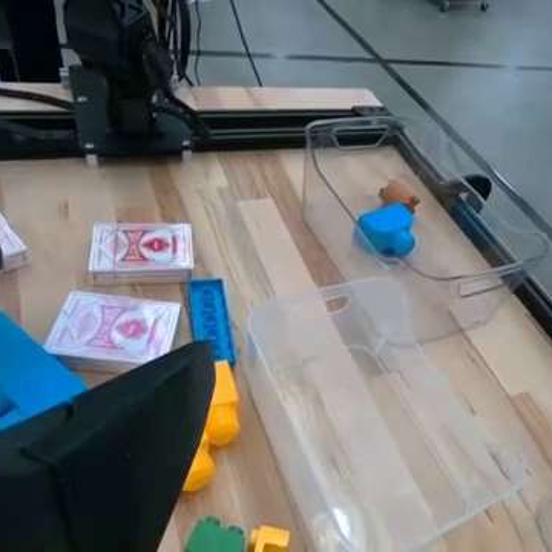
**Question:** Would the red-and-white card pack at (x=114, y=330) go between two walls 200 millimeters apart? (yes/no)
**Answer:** yes

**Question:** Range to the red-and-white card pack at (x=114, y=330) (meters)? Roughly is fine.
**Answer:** The camera is 0.41 meters from the red-and-white card pack at (x=114, y=330).

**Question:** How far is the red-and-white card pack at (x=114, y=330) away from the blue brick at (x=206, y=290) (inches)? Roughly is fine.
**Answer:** I get 3 inches.

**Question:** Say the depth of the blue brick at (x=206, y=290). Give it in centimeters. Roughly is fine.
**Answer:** I'd estimate 46 centimeters.

